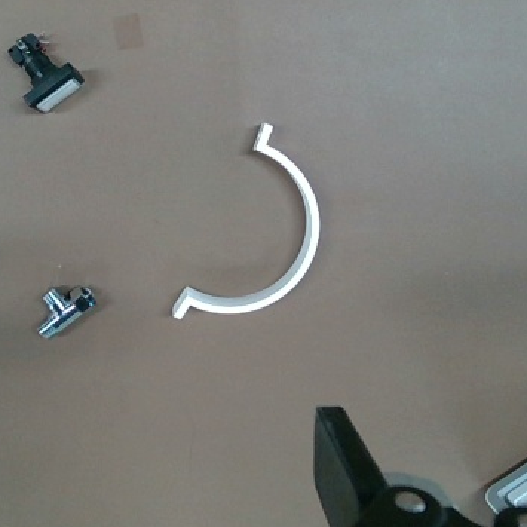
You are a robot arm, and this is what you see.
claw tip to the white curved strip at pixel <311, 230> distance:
15.1 inches
